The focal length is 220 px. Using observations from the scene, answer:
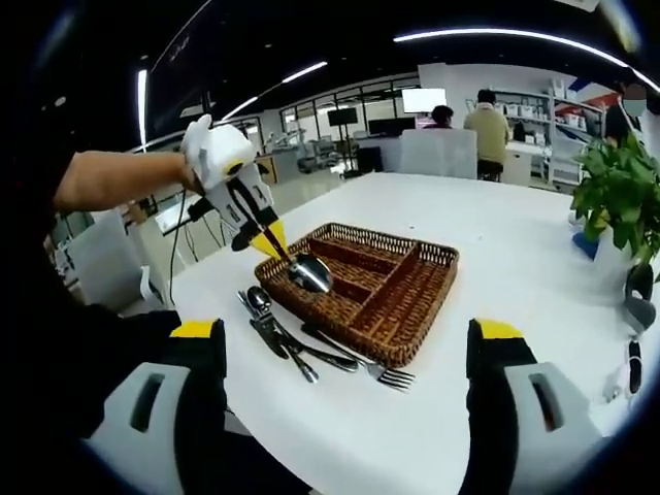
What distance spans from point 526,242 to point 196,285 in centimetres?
89.6

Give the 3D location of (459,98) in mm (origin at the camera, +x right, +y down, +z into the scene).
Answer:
(2806, -3143, 3968)

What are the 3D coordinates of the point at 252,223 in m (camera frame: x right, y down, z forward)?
(-0.115, -0.009, 0.264)

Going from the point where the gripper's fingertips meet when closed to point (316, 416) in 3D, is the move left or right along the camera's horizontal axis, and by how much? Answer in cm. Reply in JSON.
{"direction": "left", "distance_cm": 4.4}

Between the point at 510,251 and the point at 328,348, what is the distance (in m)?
0.461

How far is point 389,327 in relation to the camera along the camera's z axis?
312 millimetres

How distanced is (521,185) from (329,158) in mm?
4807

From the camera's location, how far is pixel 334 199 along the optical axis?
934mm

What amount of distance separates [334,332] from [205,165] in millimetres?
283

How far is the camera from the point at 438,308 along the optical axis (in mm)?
314

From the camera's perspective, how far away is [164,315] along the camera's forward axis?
376 mm

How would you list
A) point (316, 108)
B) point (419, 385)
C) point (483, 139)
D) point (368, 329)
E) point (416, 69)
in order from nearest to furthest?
point (419, 385)
point (368, 329)
point (483, 139)
point (416, 69)
point (316, 108)

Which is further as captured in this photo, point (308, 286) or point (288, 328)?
point (288, 328)

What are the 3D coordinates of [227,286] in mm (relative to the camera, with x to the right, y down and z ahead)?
(-285, 140, 479)

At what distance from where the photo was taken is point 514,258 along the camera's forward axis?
386 mm

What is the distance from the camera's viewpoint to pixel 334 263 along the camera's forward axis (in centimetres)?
49.6

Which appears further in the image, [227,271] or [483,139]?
[483,139]

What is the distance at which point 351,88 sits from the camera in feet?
16.612

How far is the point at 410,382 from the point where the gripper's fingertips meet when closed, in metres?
0.190

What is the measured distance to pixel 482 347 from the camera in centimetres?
6.9

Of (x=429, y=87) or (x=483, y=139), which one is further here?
(x=429, y=87)

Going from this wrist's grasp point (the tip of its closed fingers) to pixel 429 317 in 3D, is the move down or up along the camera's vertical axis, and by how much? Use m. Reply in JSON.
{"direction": "down", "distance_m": 0.066}

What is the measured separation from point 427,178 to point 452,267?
817mm

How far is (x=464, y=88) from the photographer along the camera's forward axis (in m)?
3.749

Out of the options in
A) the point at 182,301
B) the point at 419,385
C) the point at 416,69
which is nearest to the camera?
the point at 419,385

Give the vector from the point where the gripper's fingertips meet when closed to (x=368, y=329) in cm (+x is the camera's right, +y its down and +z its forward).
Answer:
(3.0, 9.9, 18.5)

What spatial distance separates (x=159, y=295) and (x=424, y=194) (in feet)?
4.674
